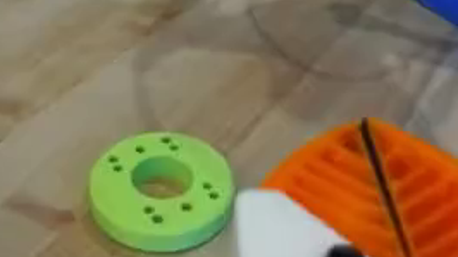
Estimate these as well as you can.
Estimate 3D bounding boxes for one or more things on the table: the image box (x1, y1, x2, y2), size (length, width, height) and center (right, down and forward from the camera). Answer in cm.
green ring: [90, 133, 234, 252]; [8.3, 8.1, 1.9]; [-4.2, 4.0, 38.3] cm

